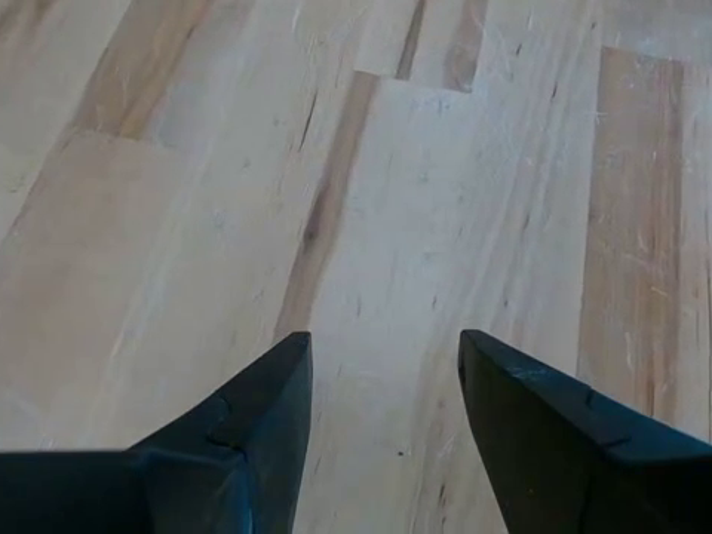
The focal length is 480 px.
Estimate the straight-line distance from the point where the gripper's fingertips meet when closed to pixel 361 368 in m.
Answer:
0.030

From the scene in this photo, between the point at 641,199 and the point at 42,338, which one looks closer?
the point at 42,338

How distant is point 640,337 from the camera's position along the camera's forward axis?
0.143 m

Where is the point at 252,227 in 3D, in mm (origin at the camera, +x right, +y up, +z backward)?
(-32, 12, -150)

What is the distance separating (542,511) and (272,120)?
13.9cm

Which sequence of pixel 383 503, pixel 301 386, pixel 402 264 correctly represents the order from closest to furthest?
pixel 301 386 < pixel 383 503 < pixel 402 264

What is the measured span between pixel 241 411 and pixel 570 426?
0.045m

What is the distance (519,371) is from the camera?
82 millimetres

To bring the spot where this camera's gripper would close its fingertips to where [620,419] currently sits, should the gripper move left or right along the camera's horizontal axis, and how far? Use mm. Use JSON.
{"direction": "right", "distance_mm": 28}

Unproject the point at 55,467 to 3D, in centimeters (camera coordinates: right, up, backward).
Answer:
(-2.2, -1.5, -3.5)

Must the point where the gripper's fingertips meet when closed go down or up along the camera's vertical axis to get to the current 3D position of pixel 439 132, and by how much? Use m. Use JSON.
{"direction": "up", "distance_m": 0.065}

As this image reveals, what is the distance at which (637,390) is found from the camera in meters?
0.138

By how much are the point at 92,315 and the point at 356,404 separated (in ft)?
0.268

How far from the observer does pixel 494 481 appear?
0.289 ft

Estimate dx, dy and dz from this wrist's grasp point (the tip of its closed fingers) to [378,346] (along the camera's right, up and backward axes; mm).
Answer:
(-1, -4, -30)

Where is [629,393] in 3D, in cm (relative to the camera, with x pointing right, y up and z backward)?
(7.8, -3.6, -13.7)

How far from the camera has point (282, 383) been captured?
3.06 inches

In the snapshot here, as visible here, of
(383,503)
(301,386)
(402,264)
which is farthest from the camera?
(402,264)

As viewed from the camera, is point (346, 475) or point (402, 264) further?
point (402, 264)

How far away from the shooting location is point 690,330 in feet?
0.474

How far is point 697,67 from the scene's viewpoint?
17.9 centimetres

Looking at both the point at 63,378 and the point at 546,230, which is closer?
the point at 63,378

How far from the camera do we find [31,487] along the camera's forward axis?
0.035 metres

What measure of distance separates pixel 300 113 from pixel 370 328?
79 millimetres

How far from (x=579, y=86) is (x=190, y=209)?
0.467 feet

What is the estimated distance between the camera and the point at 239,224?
150 millimetres

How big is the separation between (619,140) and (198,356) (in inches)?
6.11
